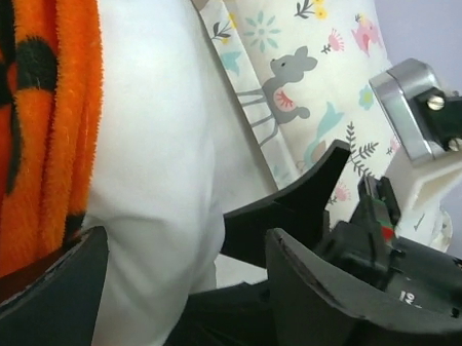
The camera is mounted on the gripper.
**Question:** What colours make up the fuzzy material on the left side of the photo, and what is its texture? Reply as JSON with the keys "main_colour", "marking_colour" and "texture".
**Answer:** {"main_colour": "orange", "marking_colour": "black", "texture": "fuzzy"}

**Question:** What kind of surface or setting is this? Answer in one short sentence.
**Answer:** It looks like a soft, pale setting of fabric or bedding.

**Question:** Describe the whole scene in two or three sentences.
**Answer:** Black gripper fingers reach in from the bottom and right, close to a smooth, rounded white item that looks soft. Fuzzy orange material with black markings lies along the left side. Behind, there is white fabric printed with small animals and plants, and a silver and black mechanical part is at the upper right.

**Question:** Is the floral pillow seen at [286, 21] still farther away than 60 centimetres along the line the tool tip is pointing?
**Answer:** No

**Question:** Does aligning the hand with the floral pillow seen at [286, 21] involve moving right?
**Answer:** Yes

